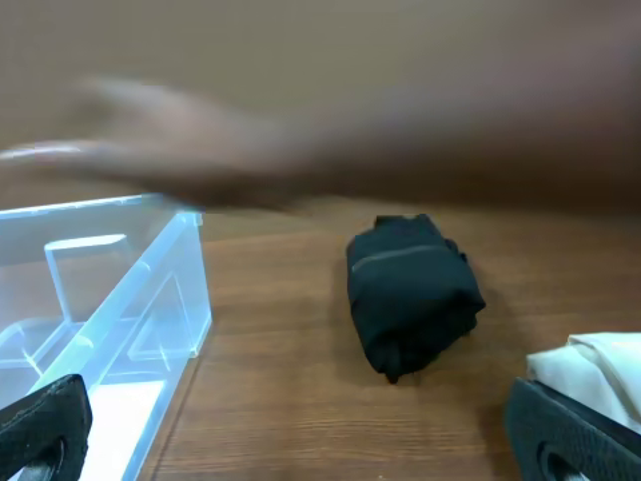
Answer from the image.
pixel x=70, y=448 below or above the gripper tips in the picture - below
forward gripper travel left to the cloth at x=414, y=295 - 22.0 centimetres
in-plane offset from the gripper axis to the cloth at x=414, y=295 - right 8.2 centimetres; down 11.1 centimetres
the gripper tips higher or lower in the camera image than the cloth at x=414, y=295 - lower
